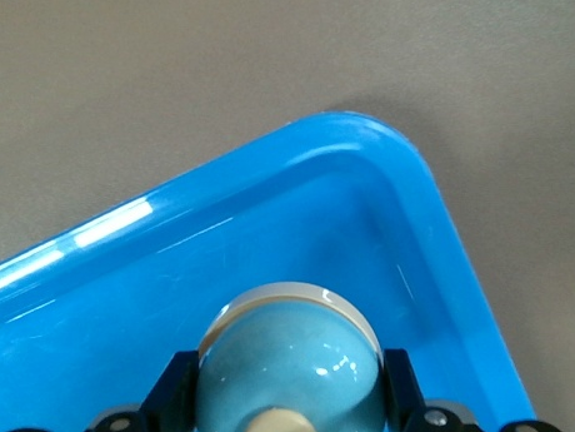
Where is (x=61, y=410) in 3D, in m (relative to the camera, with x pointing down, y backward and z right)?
(0.088, -0.231, -0.103)

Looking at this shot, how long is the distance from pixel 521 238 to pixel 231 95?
13.7 cm

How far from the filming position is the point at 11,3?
0.666ft

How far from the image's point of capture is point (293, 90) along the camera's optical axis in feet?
0.651

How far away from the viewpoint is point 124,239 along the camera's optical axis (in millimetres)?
180

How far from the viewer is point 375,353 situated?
0.145 m

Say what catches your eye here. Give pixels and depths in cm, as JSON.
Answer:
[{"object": "bell", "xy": [288, 393], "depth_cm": 12.7}]

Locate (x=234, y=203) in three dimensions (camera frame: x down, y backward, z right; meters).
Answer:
(-0.005, -0.191, -0.020)

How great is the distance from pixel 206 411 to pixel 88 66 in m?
0.148

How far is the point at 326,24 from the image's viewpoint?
0.631 feet

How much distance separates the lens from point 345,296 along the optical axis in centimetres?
20.8

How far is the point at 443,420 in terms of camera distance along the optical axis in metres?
0.111

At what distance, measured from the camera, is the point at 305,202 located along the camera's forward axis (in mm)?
203

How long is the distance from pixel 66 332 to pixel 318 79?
0.157 metres

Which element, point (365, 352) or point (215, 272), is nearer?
point (365, 352)

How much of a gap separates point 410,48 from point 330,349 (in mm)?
126

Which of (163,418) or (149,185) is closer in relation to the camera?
(163,418)

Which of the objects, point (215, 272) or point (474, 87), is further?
point (215, 272)
